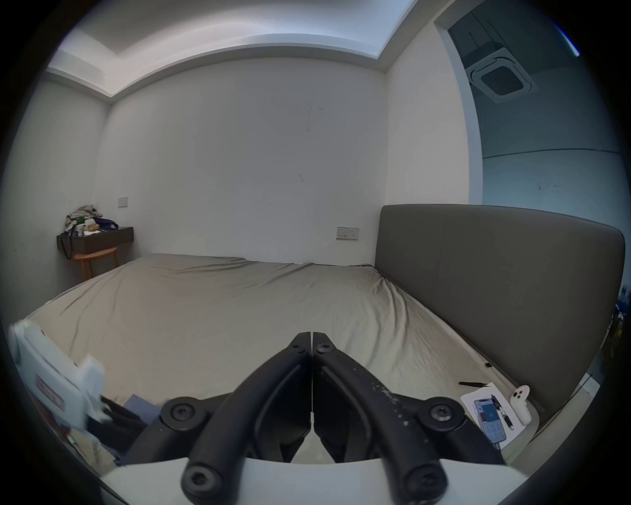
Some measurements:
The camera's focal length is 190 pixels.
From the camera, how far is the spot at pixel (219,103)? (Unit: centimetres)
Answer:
around 108.1 centimetres
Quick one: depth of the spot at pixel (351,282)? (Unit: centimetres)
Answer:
around 110.7 centimetres
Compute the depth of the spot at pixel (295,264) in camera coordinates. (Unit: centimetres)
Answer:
around 138.2 centimetres
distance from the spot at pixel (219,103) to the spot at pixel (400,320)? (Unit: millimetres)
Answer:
around 1950 millimetres
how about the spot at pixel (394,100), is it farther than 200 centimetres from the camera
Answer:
no
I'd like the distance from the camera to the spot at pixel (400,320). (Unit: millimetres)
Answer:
around 691 millimetres
